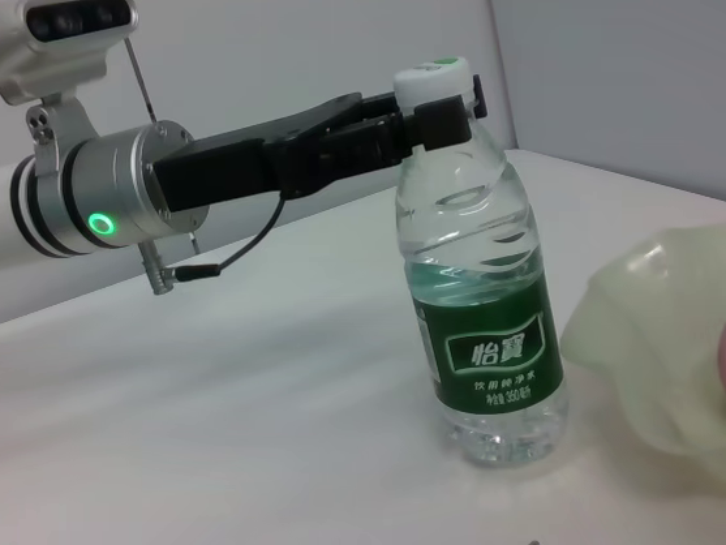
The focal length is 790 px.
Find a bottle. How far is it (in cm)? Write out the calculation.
Pixel: (469, 245)
Edge pixels: (427, 64), (521, 461)
Span in pixels = sqrt((521 - 427)^2 + (461 - 64)^2) = 408 px
Real span: about 17.7 cm
Distance from the camera = focal length * real span / span in pixels = 790 * 17.7 / 408 = 34.3 cm
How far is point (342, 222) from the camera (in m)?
0.718
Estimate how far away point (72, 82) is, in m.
0.388
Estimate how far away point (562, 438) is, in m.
0.358
